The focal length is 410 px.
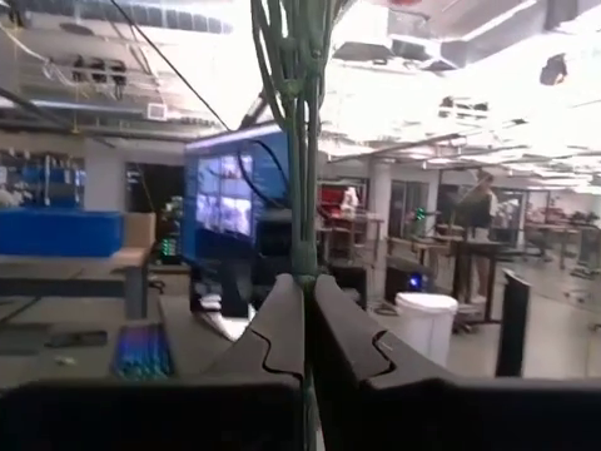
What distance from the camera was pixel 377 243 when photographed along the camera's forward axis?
4765 millimetres

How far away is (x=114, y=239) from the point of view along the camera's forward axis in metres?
1.96

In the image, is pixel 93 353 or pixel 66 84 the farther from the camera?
pixel 66 84

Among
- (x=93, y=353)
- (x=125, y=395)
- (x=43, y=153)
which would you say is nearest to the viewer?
(x=125, y=395)

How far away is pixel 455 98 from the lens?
14.958 ft

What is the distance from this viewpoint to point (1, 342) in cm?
233.8

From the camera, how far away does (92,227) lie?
6.058ft

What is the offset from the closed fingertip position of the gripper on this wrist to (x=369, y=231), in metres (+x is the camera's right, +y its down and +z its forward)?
(0.791, 0.046, 4.669)

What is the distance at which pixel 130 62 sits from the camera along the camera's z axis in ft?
14.52

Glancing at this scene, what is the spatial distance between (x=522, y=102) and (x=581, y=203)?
1.24 m

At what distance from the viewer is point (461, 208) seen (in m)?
4.54

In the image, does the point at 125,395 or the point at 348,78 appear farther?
the point at 348,78

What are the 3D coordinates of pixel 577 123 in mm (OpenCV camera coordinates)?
(2850, -1055, 4400)

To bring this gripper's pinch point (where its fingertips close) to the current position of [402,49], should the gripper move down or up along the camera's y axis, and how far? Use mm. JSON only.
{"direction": "up", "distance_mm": 1634}

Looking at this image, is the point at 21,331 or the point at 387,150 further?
the point at 387,150

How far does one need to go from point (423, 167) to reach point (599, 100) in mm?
1755

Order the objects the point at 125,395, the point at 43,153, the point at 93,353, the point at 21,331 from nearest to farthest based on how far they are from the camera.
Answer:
the point at 125,395 → the point at 93,353 → the point at 21,331 → the point at 43,153

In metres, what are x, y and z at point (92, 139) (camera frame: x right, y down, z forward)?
(-2.400, -0.989, 4.470)

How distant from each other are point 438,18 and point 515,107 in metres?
1.49

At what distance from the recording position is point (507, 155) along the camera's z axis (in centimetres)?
461.6

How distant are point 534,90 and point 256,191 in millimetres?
4524

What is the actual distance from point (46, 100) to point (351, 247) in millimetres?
3869

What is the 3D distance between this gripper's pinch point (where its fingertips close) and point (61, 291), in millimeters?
2812

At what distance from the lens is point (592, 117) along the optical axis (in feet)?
14.28

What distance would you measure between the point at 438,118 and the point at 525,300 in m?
2.84

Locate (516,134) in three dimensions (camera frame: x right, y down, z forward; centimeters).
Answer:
(231.1, -97.7, 454.0)

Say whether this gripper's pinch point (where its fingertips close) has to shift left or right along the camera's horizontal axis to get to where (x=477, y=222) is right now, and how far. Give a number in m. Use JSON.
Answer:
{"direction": "right", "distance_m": 1.867}
